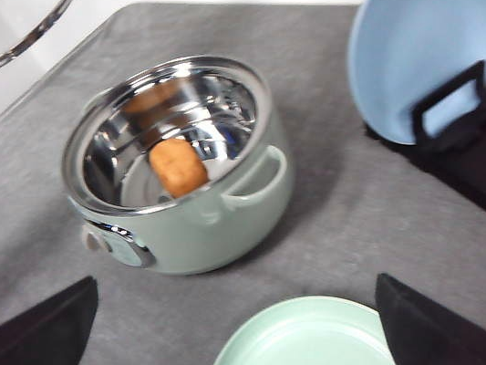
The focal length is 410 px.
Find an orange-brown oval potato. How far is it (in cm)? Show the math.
Pixel: (178, 167)
Endpoints: (158, 177), (196, 154)
Span in the image = √((196 − 158)² + (177 − 154)²) = 44 px
True span ≈ 4.9 cm
Depth = focal length × true span ÷ span in the image = 410 × 4.9 ÷ 44 = 45.7 cm
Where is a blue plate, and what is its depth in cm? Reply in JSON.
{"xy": [425, 26], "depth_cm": 44.8}
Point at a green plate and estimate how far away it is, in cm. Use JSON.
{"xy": [310, 352], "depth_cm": 37.5}
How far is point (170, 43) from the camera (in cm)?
83.4
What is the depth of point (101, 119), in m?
0.468
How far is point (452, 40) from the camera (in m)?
0.463
